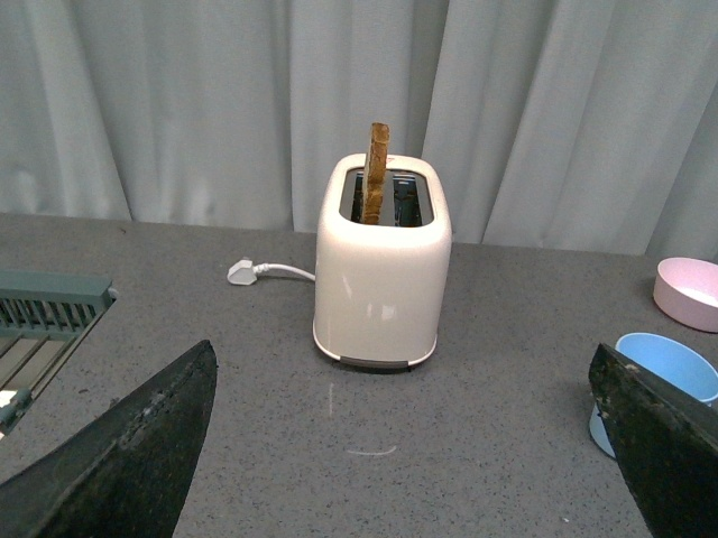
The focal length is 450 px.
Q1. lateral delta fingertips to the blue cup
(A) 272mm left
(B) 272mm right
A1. B

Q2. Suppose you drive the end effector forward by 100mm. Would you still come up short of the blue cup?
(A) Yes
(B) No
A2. A

